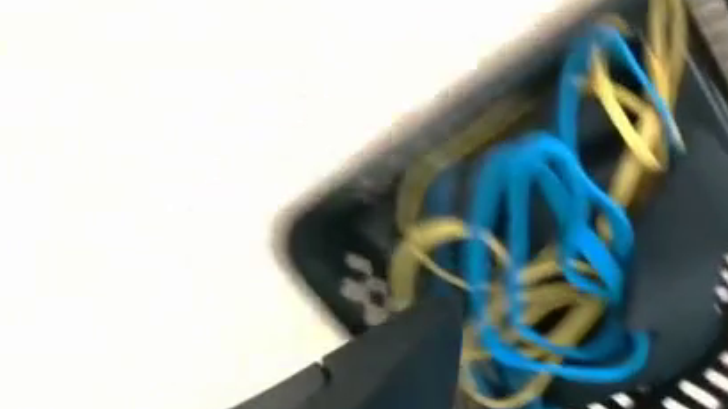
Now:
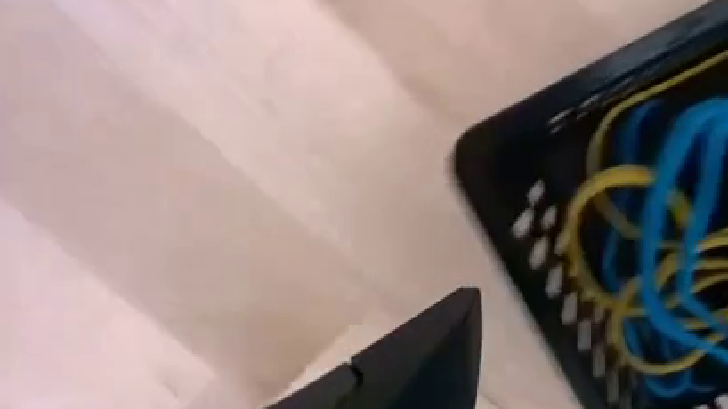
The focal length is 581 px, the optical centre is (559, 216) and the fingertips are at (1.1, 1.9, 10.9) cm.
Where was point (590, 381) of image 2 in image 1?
out of view
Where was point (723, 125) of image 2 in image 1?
[522, 169]
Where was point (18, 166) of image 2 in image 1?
out of view
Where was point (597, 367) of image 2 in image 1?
out of view
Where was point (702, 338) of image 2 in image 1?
[543, 364]
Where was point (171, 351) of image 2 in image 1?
out of view
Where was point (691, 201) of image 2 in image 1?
[504, 241]
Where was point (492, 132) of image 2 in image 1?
[310, 206]
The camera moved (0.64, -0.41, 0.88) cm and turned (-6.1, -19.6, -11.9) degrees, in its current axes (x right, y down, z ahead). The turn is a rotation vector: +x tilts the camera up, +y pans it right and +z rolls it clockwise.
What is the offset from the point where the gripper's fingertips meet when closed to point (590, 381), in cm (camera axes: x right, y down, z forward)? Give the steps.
In image 1: out of view, so can't triangulate
Estimated depth ≈ 11.2 cm
Right of the camera = (x - centre x) · depth / focal length = (590 - 559) · 11.2 / 581 = 0.6 cm
Down from the camera = (y - centre y) · depth / focal length = (381 - 216) · 11.2 / 581 = 3.2 cm
From the fingertips = (right, down, depth) - fingertips = (0.6, 3.2, 11.2) - (1.1, 1.9, 10.9) = (-0.5, 1.3, 0.3) cm
Between the fingers? maybe
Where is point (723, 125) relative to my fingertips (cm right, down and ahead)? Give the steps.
In image 1: (522, 169)
Lens distortion: small
Corrected for the turn = (522, 169) rotated by (6.1, 19.6, 11.9) degrees = (743, 117)
Shift in x = 743 - 723 = 20 px
Pixels from centre = 743 - 559 = 184 px
Depth = (focal length · move right - pixels from centre · move ahead) / shift = (581 · 0.64 - 184 · 0.88) / 20 = (371.84 - 161.92) / 20 = 209.92 / 20 = 10.5 cm
Right of the camera = (x - centre x) · depth / focal length = (723 - 559) · 10.5 / 581 = 3.0 cm
Down from the camera = (y - centre y) · depth / focal length = (125 - 216) · 10.5 / 581 = -1.6 cm
From the fingertips = (right, down, depth) - fingertips = (3.0, -1.6, 10.5) - (1.1, 1.9, 10.9) = (1.9, -3.5, -0.4) cm
Between the fingers? no
